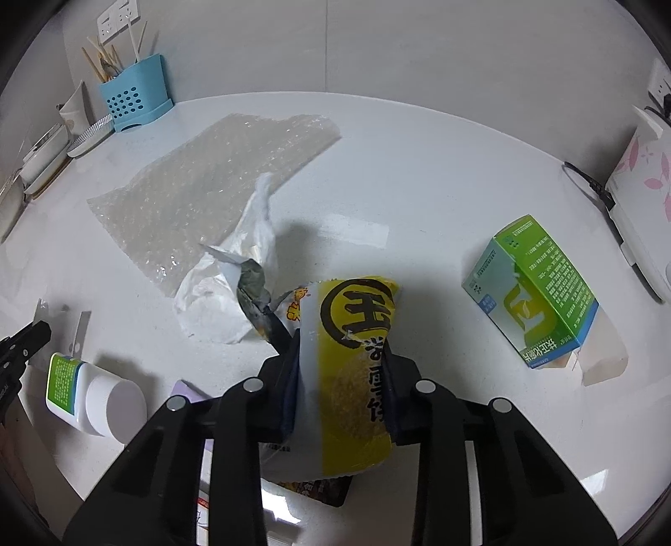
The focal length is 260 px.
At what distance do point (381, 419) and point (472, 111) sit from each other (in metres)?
0.43

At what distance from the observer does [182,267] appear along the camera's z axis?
0.701ft

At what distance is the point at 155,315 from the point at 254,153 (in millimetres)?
244

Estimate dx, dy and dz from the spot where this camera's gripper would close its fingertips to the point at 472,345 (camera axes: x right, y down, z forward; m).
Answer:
(0.104, 0.021, 0.055)

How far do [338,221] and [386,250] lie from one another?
0.181 ft

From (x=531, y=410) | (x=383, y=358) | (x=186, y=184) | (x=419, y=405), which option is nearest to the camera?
(x=419, y=405)

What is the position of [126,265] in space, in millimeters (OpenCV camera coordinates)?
(-238, -10, 213)

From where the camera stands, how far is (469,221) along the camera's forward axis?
254 millimetres

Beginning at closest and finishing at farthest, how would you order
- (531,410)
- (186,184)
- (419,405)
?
(419,405), (531,410), (186,184)

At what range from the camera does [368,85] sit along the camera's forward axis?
32.5cm

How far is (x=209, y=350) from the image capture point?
0.18m

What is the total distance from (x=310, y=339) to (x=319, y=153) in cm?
27.8

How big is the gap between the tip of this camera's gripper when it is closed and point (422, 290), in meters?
0.11

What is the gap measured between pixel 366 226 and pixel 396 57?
27.6cm

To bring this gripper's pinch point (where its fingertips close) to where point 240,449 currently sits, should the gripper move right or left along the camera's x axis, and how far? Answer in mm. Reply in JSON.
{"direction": "left", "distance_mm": 27}

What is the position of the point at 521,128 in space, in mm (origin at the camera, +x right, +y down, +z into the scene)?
(293, -237, 295)

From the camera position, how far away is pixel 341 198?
266mm

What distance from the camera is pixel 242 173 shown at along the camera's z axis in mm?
288

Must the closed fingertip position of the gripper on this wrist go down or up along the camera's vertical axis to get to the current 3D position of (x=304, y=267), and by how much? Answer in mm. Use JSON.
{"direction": "up", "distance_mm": 42}

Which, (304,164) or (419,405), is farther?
(304,164)

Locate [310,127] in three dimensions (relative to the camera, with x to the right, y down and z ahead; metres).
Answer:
(-0.047, -0.221, 0.344)

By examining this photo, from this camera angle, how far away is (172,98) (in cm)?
37.4

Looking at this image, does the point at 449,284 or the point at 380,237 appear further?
the point at 380,237

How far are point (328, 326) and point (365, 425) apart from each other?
4.3 cm

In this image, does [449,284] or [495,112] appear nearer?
[449,284]

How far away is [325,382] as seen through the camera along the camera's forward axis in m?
0.09

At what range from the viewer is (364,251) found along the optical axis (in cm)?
22.9
